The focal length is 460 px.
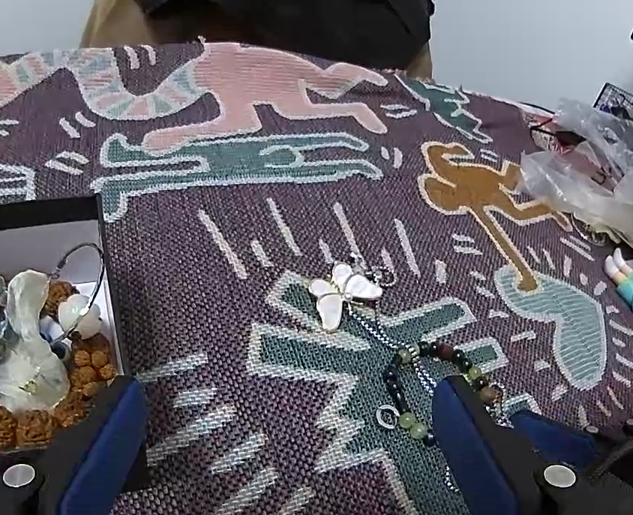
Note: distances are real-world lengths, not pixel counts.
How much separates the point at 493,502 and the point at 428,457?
0.145 metres

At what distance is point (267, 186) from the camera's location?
1.057 ft

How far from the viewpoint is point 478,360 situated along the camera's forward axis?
26.1 centimetres

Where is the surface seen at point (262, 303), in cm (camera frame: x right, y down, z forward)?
(-2.9, 2.5, 24.8)

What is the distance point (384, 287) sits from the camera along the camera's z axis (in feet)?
0.928

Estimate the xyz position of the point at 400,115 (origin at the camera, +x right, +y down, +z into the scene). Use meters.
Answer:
(0.090, -0.148, 0.467)

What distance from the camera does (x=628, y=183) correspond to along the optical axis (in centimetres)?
35.5

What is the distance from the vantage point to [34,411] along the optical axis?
0.144m

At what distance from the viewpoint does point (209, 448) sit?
0.184 metres

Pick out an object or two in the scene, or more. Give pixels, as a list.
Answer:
- thin wire hoop (81, 260)

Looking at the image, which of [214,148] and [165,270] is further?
[214,148]

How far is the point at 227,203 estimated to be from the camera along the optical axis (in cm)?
29.8

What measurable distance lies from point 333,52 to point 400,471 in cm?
55.1

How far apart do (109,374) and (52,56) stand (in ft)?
1.095

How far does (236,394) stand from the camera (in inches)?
8.15

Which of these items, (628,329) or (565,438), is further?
(628,329)

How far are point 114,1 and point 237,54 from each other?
23.8cm

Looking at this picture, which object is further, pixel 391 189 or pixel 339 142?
pixel 339 142
